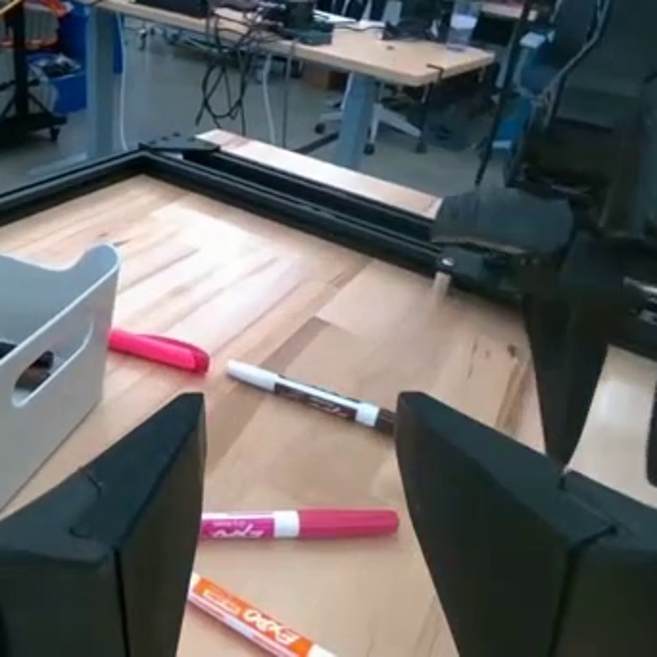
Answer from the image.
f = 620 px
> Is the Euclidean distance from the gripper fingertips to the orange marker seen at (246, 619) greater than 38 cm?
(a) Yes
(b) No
b
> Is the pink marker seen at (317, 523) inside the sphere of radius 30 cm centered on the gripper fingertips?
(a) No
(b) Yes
b
